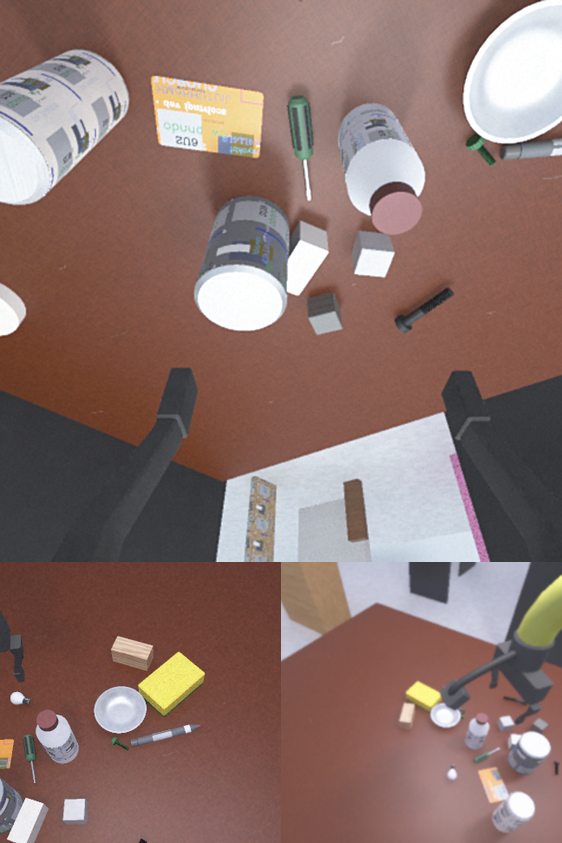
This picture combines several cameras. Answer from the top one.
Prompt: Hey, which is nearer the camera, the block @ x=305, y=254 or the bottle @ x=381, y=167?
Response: That would be the bottle.

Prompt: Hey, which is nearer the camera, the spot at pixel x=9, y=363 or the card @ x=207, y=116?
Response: That would be the card @ x=207, y=116.

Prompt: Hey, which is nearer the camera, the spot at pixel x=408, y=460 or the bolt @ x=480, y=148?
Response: That would be the bolt @ x=480, y=148.

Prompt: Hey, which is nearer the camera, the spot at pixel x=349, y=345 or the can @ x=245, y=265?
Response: That would be the can @ x=245, y=265.

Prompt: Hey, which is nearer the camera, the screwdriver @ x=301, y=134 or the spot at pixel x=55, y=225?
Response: That would be the screwdriver @ x=301, y=134.

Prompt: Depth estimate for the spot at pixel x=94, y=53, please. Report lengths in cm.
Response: 27.7 cm, roughly.

